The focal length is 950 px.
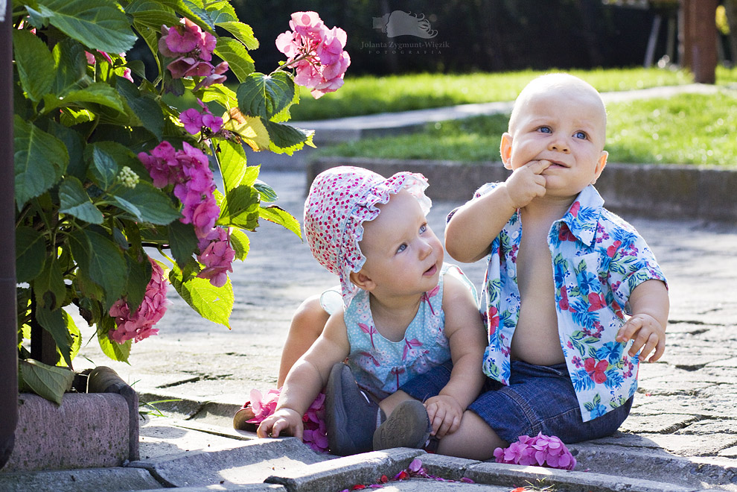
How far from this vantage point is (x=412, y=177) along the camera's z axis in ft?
7.89

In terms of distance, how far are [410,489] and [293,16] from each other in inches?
40.5

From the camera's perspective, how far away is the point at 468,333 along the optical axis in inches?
95.7

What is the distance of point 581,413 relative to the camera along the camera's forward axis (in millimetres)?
2277

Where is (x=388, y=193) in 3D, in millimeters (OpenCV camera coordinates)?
(50, -129, 2340)

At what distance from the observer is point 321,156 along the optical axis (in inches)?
305

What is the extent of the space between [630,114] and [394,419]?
7.84 meters

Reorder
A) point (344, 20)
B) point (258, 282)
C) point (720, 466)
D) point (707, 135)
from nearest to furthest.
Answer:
point (720, 466) < point (258, 282) < point (707, 135) < point (344, 20)

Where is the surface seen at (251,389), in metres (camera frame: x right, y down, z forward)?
(-0.33, 0.40, 2.67)

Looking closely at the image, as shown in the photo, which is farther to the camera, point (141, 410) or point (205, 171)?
point (141, 410)

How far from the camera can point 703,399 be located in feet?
8.50

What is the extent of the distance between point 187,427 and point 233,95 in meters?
0.83

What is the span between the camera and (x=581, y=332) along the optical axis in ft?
7.54

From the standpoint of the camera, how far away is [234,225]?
203cm

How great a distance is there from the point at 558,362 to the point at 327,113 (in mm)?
9480

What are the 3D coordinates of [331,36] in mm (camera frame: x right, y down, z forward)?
(-80, -453, 2064)

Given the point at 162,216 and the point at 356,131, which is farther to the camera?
the point at 356,131

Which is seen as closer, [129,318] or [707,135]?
[129,318]

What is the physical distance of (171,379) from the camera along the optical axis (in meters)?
2.87

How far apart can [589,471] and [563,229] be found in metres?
0.60

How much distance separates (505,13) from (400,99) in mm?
9420

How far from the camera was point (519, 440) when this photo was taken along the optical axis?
2186 millimetres

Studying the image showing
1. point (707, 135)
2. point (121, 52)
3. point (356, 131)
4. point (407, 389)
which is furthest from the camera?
point (356, 131)
